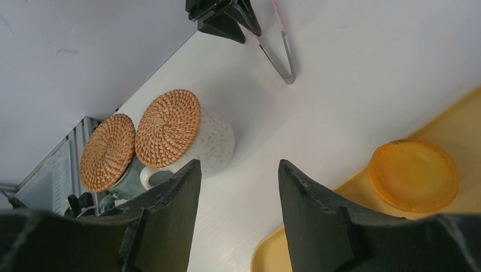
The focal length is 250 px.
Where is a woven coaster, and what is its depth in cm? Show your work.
Location: (167, 130)
Edge pixels: (147, 165), (189, 91)
Size in pixels = √((189 - 147)² + (165 - 91)²) = 85 px
Actual size ≈ 9.5 cm
Distance from the camera = focal length · actual size / size in pixels = 250 · 9.5 / 85 = 27.9 cm
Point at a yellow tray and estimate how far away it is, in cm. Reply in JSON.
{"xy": [451, 130], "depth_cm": 22.0}
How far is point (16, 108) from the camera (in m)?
0.505
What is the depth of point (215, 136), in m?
0.279
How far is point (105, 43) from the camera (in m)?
0.496
